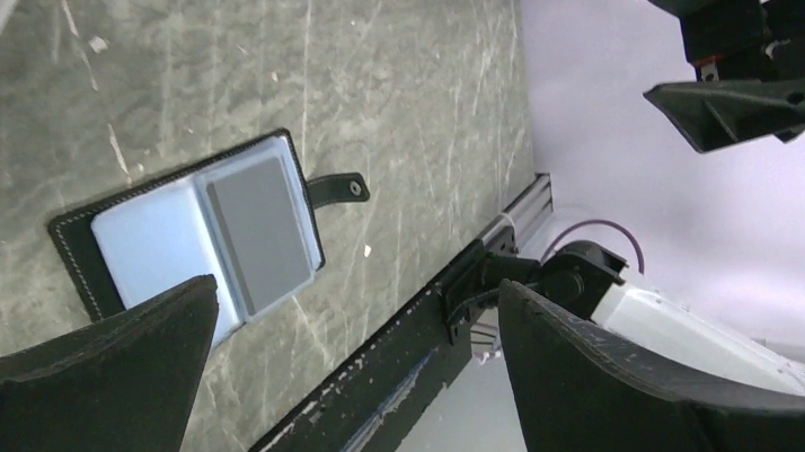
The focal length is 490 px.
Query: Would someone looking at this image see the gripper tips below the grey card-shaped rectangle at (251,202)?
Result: yes
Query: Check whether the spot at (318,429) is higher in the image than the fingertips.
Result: no
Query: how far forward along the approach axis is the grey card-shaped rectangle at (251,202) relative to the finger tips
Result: 4.5 in
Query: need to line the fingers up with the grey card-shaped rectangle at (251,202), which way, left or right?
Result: left
